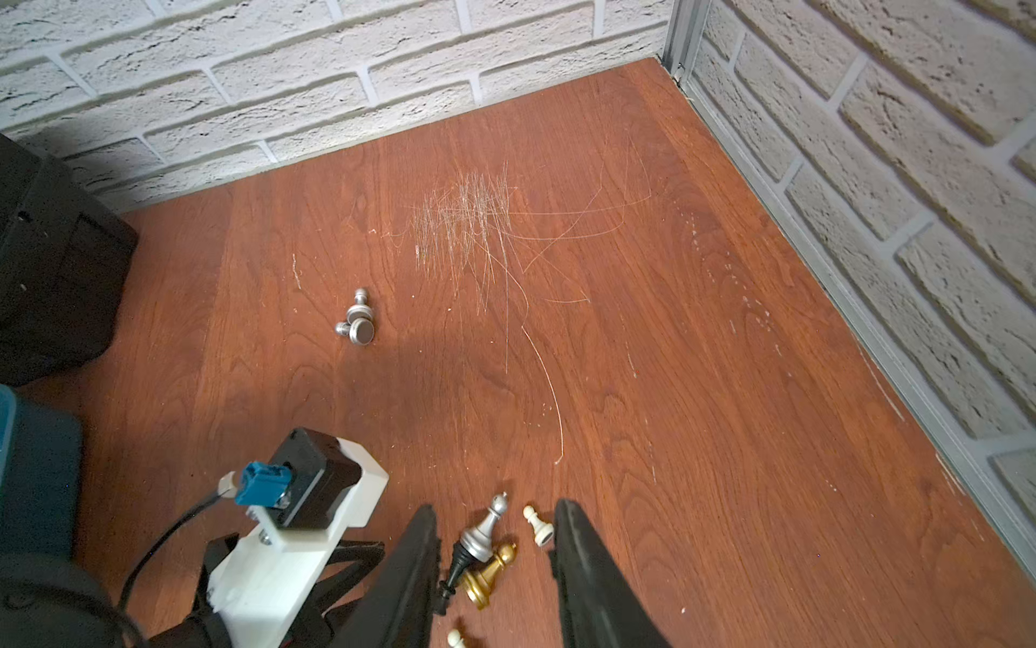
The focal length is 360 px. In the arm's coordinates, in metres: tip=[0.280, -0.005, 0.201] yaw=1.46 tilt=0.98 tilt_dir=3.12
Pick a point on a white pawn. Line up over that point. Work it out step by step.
White pawn: pixel (541, 527)
Going straight down, the gripper lands at: (538, 532)
Error right in the picture ≈ 0.003 m
Error up in the picture ≈ 0.002 m
Picture right, in the arm's axes = (cos(yaw), sin(yaw)) = (cos(1.46), sin(1.46)) = (0.111, 0.994)
Picture up, in the arm's axes = (-sin(yaw), cos(yaw)) = (-0.994, 0.111)
Move = error right * picture right + error up * picture up = 0.003 * (0.111, 0.994) + 0.002 * (-0.994, 0.111) = (-0.002, 0.003) m
Target = tip + move = (0.280, -0.005) + (-0.002, 0.003) = (0.278, -0.002) m
Length of the move = sqrt((-0.002)^2 + 0.003^2) = 0.004 m
Lined up to begin with (within 0.02 m)? 0.004 < 0.02, so yes
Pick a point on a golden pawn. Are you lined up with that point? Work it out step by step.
Golden pawn: pixel (476, 584)
Going straight down, the gripper lands at: (538, 532)
Error right in the picture ≈ -0.041 m
Error up in the picture ≈ -0.029 m
Picture right, in the arm's axes = (cos(yaw), sin(yaw)) = (cos(1.46), sin(1.46)) = (0.111, 0.994)
Picture up, in the arm's axes = (-sin(yaw), cos(yaw)) = (-0.994, 0.111)
Move = error right * picture right + error up * picture up = -0.041 * (0.111, 0.994) + (-0.029) * (-0.994, 0.111) = (0.024, -0.044) m
Target = tip + move = (0.280, -0.005) + (0.024, -0.044) = (0.304, -0.049) m
Length of the move = sqrt(0.024^2 + (-0.044)^2) = 0.050 m
Lined up (within 0.02 m)? 0.050 >= 0.02, so no
